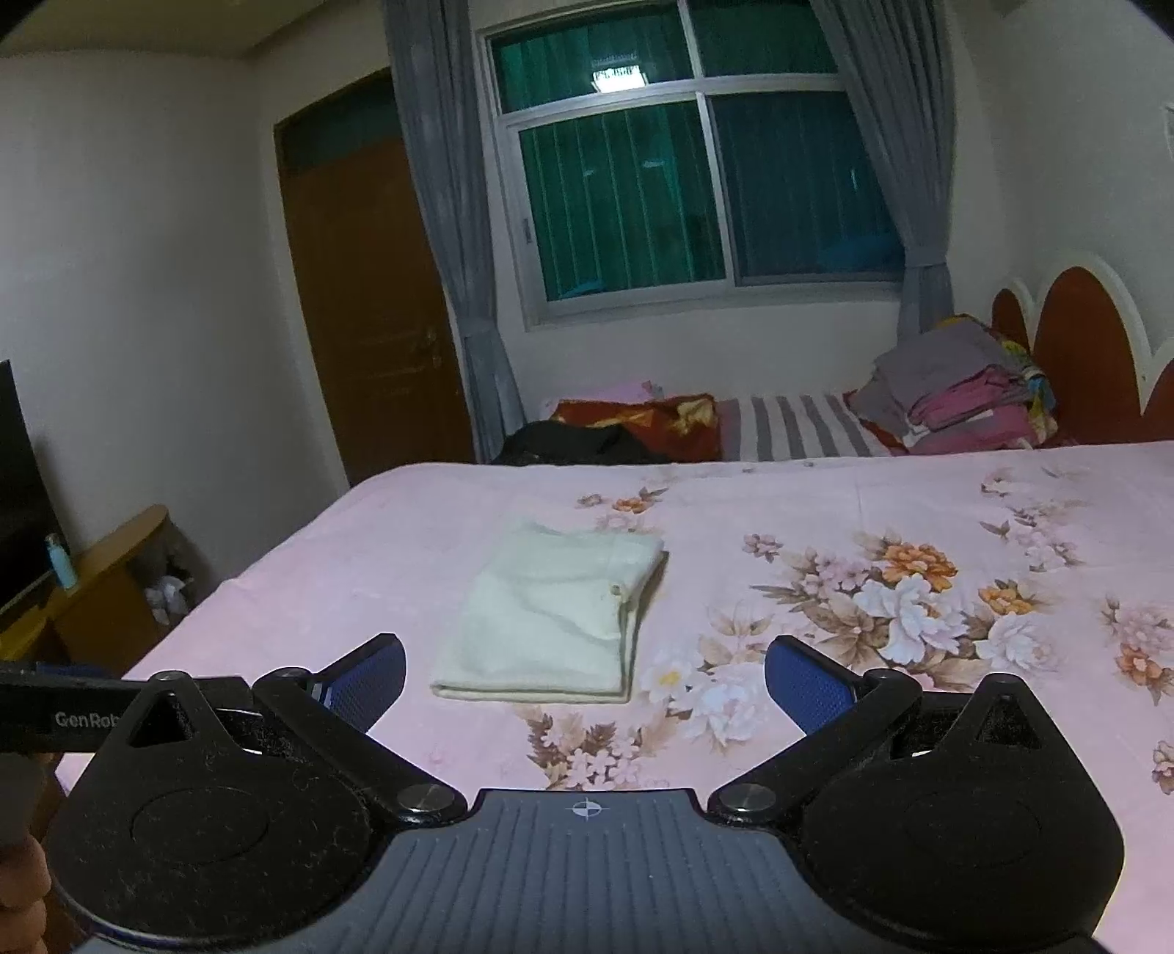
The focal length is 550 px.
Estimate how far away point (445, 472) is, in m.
0.996
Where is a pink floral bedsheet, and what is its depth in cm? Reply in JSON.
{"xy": [844, 514], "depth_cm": 65.7}
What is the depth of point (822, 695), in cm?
9.5
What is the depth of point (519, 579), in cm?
57.2
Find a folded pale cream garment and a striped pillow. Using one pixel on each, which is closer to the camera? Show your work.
Folded pale cream garment: pixel (552, 617), depth ≈ 51.6 cm
Striped pillow: pixel (797, 434), depth ≈ 170.9 cm
Depths: 51.6 < 170.9
Closer: folded pale cream garment
